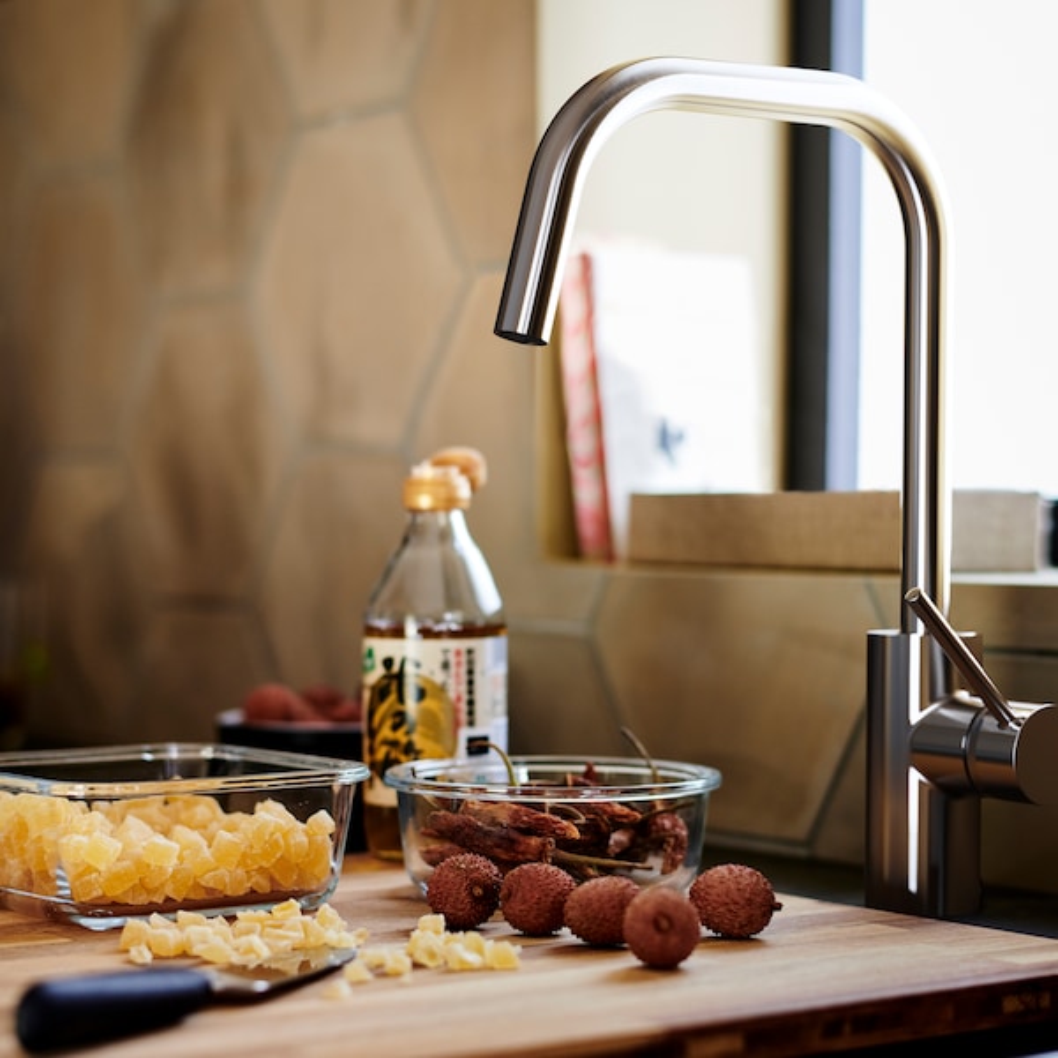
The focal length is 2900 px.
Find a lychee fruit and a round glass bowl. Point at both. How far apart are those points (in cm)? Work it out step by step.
Lychee fruit: at (734, 900), depth ≈ 125.7 cm
Round glass bowl: at (556, 815), depth ≈ 131.9 cm
Gap in the image plane ≈ 8.2 cm
Depth gap = 131.9 − 125.7 = 6.2 cm
Total distance = √(gap in the image plane² + depth gap²) = √(8.2² + 6.2²) = 10.3 cm
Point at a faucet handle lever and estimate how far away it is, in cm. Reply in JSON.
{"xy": [961, 656], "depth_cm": 130.1}
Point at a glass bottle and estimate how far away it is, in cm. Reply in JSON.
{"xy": [431, 642], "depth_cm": 148.2}
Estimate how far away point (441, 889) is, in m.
1.287
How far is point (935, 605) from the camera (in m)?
1.334
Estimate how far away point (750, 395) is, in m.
1.754
